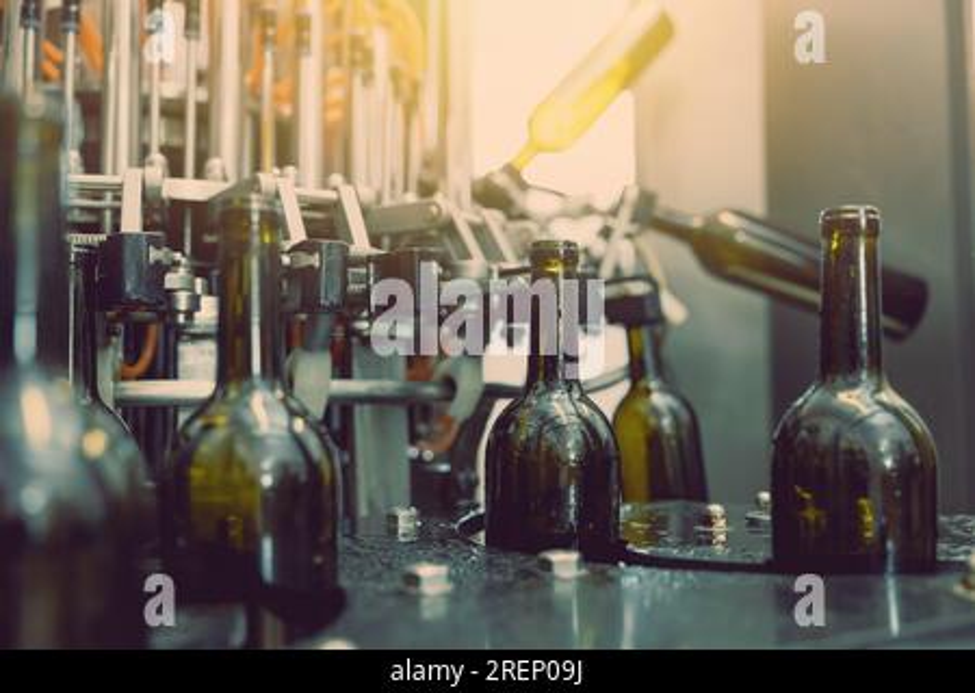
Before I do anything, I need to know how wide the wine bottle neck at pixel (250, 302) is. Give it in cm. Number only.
2.5
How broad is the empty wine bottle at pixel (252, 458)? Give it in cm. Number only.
7.1
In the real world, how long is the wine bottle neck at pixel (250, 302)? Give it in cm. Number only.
7.4
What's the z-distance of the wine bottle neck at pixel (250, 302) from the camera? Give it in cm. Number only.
71.9
